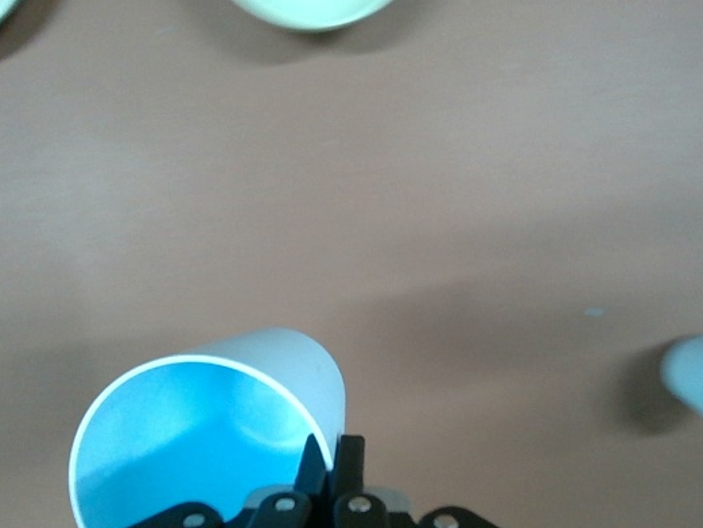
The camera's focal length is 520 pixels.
Looking at this photo, would you say the cup at (190, 429) is nearer to the camera than the surface at (354, 443)? Write 1 for yes and 0 for no. Answer: 0
Taking depth into account, what's the distance between the surface at (78, 123) and the cup at (190, 429)? Answer: 26.7 centimetres
What depth would a depth sensor at the camera report for the surface at (466, 160)? Answer: 38.7 centimetres
Depth to the surface at (375, 455), please. Answer: 40.7 centimetres
What's the spatial distance between the surface at (481, 457) and the surface at (354, 443)? Answer: 30.2 centimetres
